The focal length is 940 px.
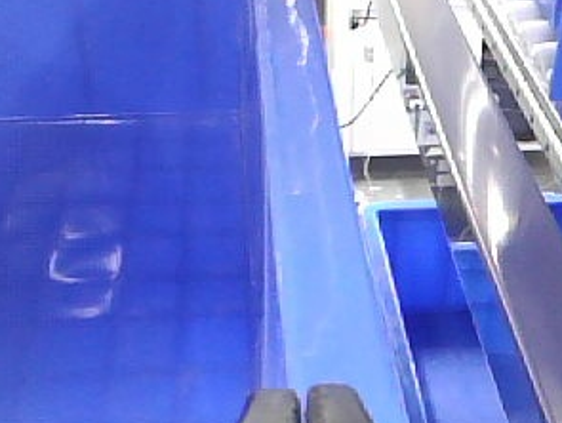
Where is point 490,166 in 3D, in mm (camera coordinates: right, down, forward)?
(109, -23, 486)

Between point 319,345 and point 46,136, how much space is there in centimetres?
40.7

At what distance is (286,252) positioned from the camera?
177mm

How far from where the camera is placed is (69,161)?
1.682ft

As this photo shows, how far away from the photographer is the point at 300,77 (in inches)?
9.43

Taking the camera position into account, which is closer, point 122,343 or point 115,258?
point 122,343

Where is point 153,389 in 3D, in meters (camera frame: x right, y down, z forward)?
(-0.051, 0.071, 0.375)

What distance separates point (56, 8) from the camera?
20.06 inches

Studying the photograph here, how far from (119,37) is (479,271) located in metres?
0.233

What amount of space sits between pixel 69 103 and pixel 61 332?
0.595 ft

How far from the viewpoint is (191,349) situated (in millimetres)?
394

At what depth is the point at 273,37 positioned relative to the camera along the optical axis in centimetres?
25.8

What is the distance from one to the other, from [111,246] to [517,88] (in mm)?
326

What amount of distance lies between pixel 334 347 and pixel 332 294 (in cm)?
1.4

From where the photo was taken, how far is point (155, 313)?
1.356 feet

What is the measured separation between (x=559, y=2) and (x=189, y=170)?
10.49 inches

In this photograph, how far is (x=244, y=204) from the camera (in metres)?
0.477

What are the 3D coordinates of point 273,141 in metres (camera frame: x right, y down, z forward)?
(-0.002, -0.016, 0.212)

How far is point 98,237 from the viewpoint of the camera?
45.9cm
